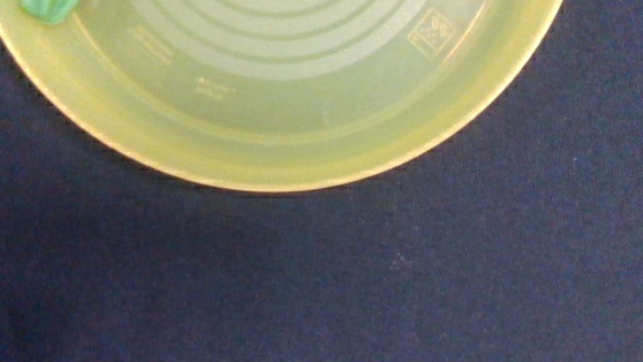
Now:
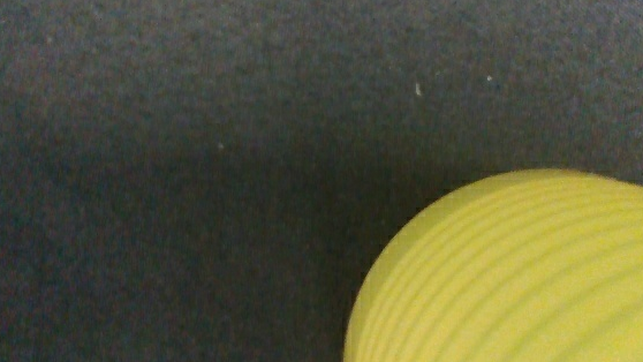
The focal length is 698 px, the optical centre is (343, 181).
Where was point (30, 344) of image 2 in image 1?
out of view
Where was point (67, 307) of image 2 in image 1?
out of view
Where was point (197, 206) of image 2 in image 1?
out of view
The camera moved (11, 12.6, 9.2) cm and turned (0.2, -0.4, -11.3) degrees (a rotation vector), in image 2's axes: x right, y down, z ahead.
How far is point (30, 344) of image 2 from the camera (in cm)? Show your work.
Same point in image 1: out of view, so can't triangulate
Depth ≈ 13.5 cm
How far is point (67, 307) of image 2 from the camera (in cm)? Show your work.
Same point in image 1: out of view, so can't triangulate
Depth ≈ 13.4 cm
